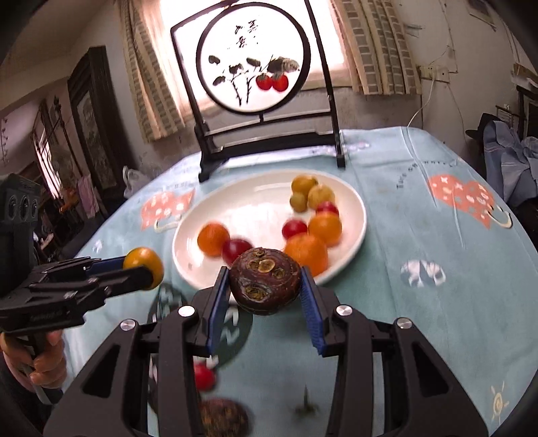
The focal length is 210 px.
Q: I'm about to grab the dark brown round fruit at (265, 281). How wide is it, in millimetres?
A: 41 millimetres
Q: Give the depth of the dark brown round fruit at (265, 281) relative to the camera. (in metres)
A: 0.109 metres
